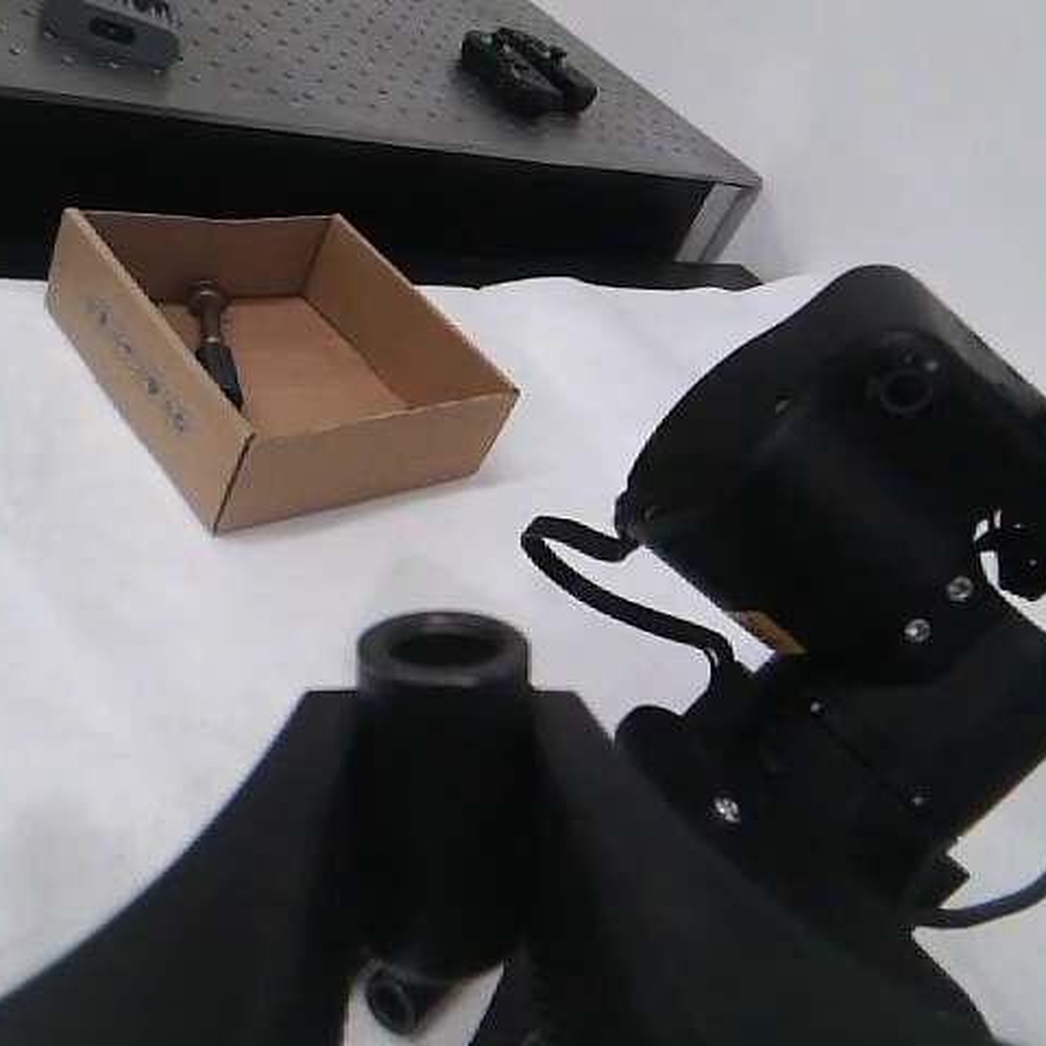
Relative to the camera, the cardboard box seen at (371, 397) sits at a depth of 51.9 cm.
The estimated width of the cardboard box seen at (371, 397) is 16.8 cm.
